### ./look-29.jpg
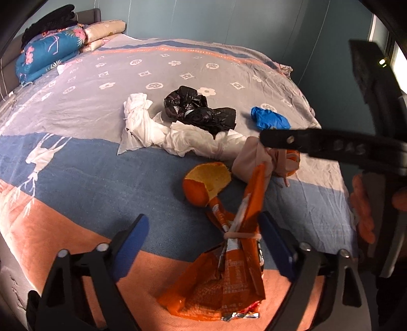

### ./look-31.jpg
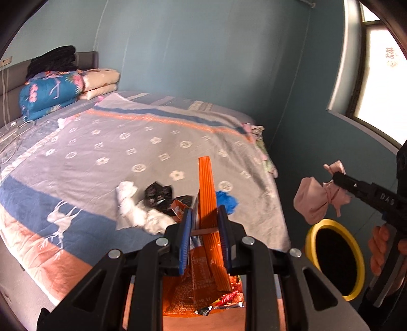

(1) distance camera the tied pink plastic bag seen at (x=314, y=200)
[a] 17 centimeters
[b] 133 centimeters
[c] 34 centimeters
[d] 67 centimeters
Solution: a
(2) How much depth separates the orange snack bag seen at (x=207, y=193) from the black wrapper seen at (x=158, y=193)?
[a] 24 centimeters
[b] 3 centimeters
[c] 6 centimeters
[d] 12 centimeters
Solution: a
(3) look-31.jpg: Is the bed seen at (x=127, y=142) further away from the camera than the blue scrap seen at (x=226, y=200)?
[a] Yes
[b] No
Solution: a
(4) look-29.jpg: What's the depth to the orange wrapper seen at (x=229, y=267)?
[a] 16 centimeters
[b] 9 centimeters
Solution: b
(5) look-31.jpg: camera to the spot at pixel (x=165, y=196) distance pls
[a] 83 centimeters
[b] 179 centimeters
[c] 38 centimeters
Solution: c
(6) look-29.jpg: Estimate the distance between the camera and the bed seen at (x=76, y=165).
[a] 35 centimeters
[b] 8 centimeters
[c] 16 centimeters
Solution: c
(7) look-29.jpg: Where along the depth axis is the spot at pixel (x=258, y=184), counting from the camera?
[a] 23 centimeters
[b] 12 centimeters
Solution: b
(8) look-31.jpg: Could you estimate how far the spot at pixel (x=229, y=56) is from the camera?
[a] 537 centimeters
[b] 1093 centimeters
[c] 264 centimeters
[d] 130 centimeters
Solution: d
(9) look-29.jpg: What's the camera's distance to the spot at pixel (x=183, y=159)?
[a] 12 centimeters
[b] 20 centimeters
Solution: b
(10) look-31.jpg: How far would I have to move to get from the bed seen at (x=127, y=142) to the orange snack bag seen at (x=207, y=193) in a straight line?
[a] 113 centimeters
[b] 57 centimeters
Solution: b
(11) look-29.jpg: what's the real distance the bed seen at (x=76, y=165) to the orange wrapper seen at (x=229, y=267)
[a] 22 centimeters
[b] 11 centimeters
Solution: a
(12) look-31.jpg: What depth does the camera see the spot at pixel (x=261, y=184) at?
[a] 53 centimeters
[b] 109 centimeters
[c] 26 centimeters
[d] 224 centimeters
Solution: a
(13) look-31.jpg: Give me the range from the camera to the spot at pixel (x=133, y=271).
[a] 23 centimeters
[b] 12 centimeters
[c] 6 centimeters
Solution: c
